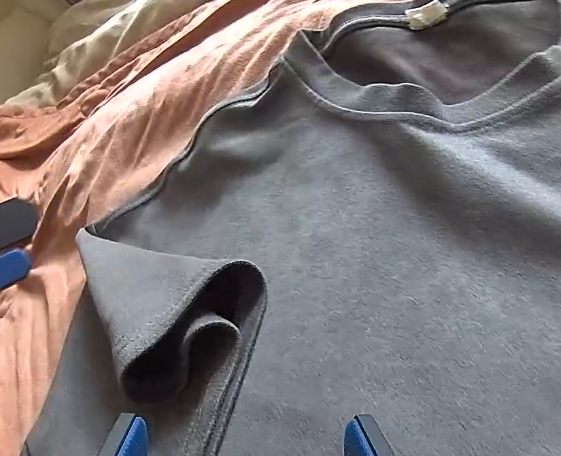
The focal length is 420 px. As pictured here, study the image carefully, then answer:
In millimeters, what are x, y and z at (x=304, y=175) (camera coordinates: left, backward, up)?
(-12, -221, 27)

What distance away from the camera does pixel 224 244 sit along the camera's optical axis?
0.737 ft

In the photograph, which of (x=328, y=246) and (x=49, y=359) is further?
(x=49, y=359)

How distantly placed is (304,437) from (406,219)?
9.4 cm

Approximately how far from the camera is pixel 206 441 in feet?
0.499

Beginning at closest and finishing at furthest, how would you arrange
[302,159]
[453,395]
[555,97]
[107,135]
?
1. [453,395]
2. [555,97]
3. [302,159]
4. [107,135]

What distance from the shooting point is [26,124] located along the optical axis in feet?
2.052

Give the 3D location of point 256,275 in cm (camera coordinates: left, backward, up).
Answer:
(1.0, -18.2, -2.0)

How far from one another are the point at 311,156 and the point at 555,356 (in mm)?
152

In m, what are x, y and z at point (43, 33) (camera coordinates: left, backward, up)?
(0.747, -1.182, 0.692)

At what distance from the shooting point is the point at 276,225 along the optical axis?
213 mm

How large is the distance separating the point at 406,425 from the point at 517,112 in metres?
0.133

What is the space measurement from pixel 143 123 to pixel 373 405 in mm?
319

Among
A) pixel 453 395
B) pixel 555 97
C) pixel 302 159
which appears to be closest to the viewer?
pixel 453 395

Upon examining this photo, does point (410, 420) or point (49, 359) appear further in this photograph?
point (49, 359)

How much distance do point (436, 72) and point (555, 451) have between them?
0.577 feet

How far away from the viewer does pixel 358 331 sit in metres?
0.155

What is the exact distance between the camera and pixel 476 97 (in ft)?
0.583

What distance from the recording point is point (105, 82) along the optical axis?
595 mm

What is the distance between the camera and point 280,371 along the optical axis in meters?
0.161

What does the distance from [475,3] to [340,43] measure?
0.086 meters

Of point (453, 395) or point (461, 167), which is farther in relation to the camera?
point (461, 167)

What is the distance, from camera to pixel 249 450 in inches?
5.66
